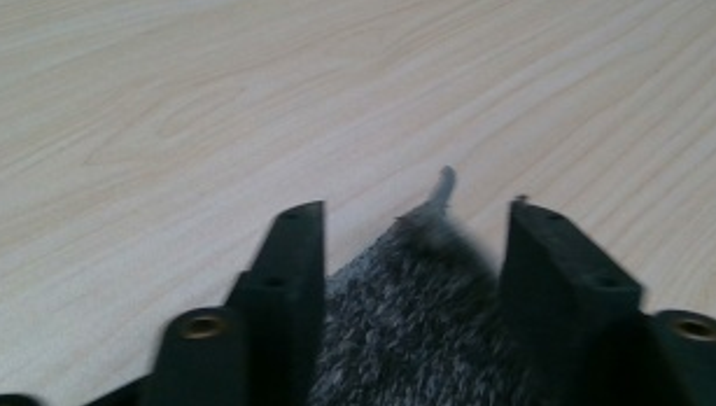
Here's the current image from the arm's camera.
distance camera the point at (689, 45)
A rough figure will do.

Around 0.24 metres.

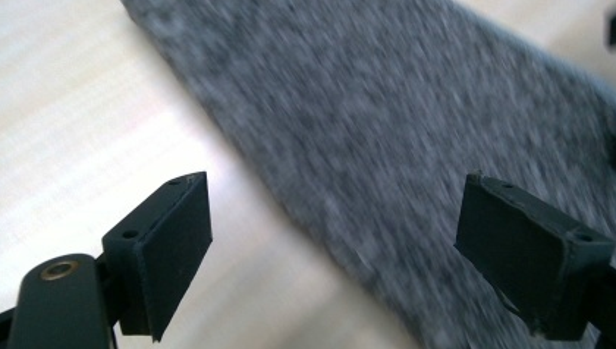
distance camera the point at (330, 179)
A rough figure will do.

Around 0.12 metres.

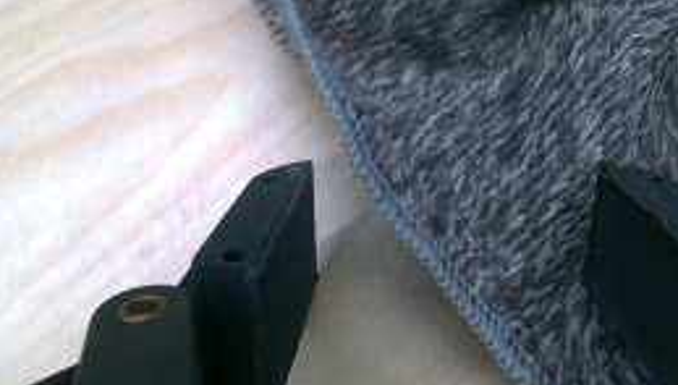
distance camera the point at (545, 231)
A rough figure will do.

Around 0.09 metres.

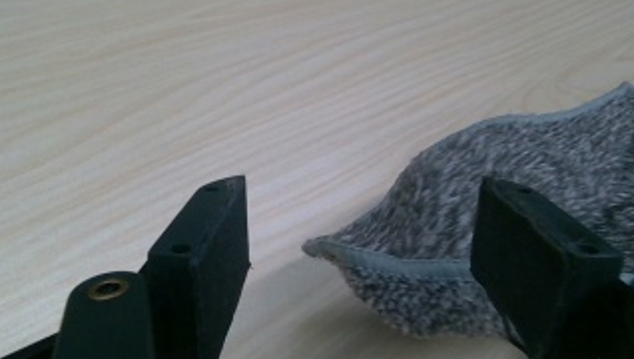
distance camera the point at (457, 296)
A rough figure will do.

Around 0.13 metres.

